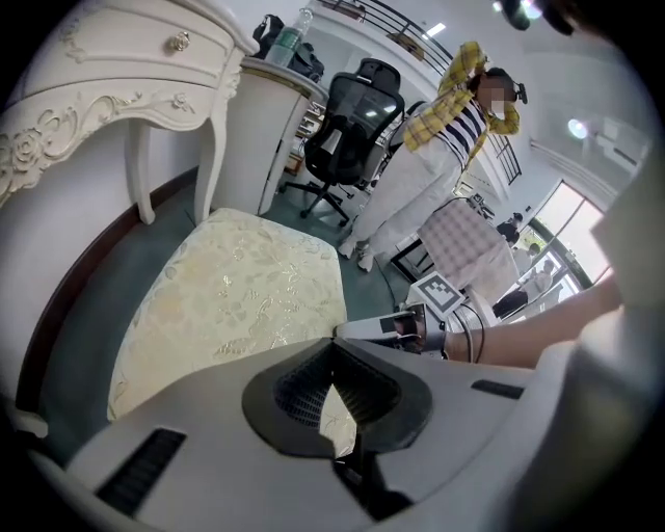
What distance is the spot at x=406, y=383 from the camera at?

approx. 1.8in

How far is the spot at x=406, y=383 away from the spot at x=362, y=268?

approx. 41.7in

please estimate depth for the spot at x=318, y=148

approx. 35.7in

